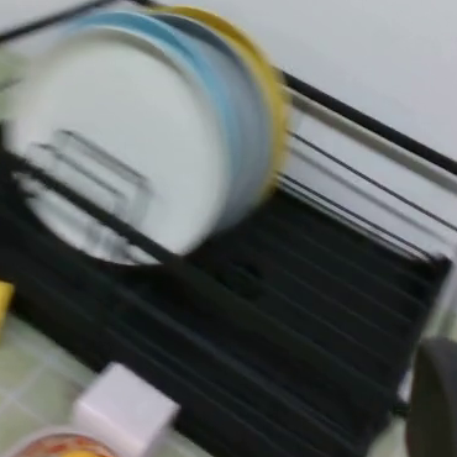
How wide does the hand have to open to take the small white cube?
0.060 meters

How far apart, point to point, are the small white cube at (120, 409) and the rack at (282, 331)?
0.130 meters

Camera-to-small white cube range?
0.498 meters

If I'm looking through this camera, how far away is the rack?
0.442 meters

